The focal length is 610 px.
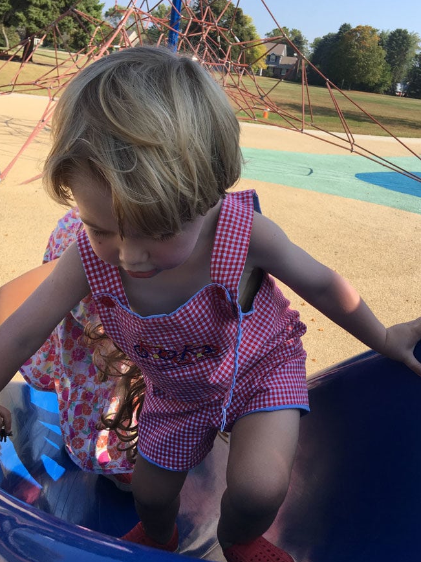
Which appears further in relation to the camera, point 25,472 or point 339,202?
point 339,202

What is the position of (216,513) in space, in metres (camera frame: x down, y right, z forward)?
(0.42, 0.01, 1.12)

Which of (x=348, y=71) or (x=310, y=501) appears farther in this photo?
(x=348, y=71)

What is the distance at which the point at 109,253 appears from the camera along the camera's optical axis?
29.7 inches

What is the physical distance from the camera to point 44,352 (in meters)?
1.18

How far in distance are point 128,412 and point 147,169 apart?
611mm

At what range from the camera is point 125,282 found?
918 mm

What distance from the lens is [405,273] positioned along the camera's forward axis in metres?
2.70

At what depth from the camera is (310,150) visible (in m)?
7.02

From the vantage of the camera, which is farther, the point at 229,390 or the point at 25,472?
the point at 25,472

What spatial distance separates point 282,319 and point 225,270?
6.8 inches

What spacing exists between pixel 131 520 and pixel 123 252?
0.60 metres

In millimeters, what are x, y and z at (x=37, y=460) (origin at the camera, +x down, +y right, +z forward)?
(333, -322, 1153)

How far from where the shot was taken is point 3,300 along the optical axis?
1.06 meters

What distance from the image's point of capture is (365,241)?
3.16 m

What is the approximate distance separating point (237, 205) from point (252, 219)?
0.03m

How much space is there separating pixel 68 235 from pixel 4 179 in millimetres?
2716

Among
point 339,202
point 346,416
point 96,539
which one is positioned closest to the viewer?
point 96,539

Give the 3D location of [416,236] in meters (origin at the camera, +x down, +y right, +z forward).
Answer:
(-0.25, 1.14, 3.38)

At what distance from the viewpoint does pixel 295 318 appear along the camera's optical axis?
101 cm

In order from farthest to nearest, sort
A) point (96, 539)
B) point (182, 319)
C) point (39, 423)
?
point (39, 423) → point (182, 319) → point (96, 539)

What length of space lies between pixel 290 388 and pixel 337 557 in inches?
11.1

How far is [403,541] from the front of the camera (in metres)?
0.91
